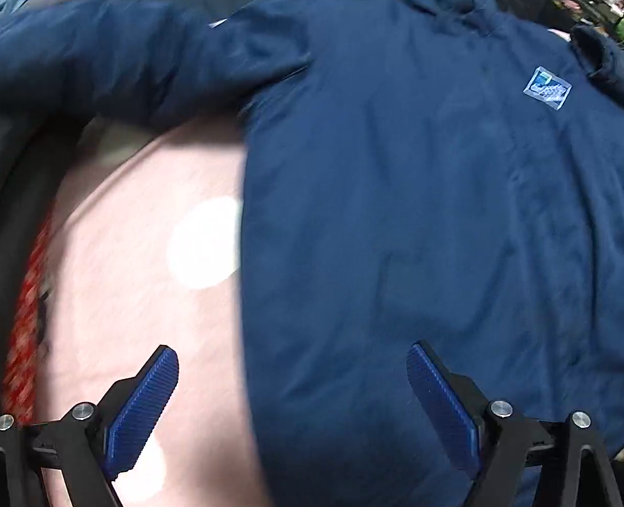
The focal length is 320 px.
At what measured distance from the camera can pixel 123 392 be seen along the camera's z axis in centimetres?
7.3

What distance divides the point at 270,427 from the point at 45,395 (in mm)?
203

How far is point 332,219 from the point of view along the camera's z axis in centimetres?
20.9

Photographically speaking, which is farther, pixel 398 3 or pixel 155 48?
pixel 398 3

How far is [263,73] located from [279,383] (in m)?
0.233

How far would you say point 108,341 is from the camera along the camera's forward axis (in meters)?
0.197

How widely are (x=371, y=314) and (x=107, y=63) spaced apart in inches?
11.06

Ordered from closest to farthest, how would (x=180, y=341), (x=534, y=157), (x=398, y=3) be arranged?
(x=180, y=341) < (x=534, y=157) < (x=398, y=3)

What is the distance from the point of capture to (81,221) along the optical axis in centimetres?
22.8

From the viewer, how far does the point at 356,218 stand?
21.0cm

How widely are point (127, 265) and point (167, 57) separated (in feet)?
0.566

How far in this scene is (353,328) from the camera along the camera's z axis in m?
0.186

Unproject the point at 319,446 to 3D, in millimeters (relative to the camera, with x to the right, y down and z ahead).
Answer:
(6, 114, 164)

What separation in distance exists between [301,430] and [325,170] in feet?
0.567

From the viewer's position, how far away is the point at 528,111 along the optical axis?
0.827 ft

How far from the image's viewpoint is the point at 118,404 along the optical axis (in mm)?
68

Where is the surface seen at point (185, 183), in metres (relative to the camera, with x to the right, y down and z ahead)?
(-0.103, -0.058, 0.241)

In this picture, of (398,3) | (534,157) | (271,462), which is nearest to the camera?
(271,462)

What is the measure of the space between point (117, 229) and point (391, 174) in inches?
8.74

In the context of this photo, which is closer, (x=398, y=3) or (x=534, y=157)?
(x=534, y=157)

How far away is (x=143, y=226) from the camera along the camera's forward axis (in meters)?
0.227

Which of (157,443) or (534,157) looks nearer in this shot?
(157,443)

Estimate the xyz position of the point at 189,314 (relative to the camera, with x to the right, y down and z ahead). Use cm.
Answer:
(-8.5, 4.2, 20.8)
